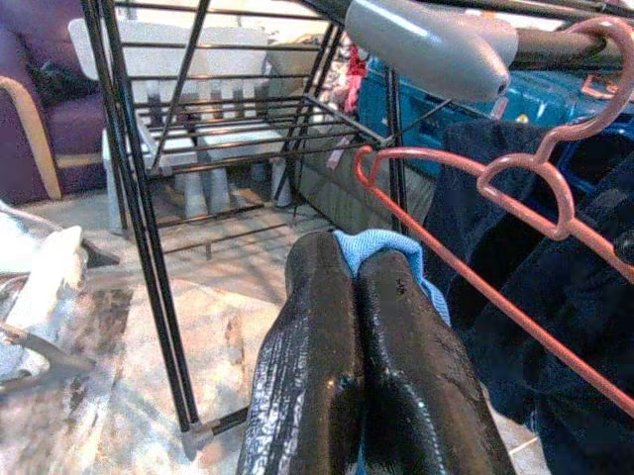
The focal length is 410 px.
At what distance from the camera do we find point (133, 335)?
3.183ft

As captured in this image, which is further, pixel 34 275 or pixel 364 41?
pixel 34 275

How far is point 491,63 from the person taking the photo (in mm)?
130

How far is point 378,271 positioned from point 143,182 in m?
0.635

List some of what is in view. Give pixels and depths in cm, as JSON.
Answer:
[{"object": "cloth", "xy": [372, 239], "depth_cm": 9.2}]

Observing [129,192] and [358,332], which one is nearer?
[358,332]

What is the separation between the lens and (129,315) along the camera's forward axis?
1.017 meters

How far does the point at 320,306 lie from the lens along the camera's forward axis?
0.066 metres

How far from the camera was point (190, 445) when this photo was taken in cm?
74.8

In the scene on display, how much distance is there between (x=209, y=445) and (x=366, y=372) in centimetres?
86.1

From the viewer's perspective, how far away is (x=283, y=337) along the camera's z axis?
0.063 meters

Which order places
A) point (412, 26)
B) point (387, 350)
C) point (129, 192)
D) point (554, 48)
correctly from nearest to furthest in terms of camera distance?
point (387, 350)
point (412, 26)
point (554, 48)
point (129, 192)

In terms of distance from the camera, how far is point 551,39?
18.3 centimetres

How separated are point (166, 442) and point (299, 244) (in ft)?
2.806

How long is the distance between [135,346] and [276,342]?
1.014 meters

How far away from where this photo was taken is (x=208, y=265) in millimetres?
1207

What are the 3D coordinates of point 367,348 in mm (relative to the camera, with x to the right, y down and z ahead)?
(7, 18, 64)

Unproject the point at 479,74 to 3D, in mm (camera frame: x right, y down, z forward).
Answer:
(52, -53, 131)
